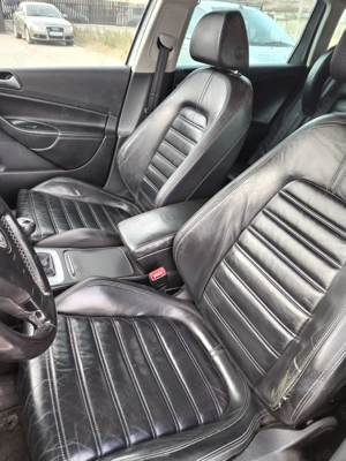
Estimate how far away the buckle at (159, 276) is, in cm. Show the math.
Endpoints: (160, 266), (160, 289)
Real size ≈ 7.2 cm
Apparent size = 289 - 266 = 23 px
Focal length ≈ 350 px
Depth = focal length * real size / apparent size = 350 * 7.2 / 23 = 109.6 cm
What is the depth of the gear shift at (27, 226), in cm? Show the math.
Endpoints: (18, 217), (31, 235)
Real size ≈ 6.1 cm
Apparent size = sqrt((31 - 18)^2 + (235 - 217)^2) = 22 px
Depth = focal length * real size / apparent size = 350 * 6.1 / 22 = 97.0 cm
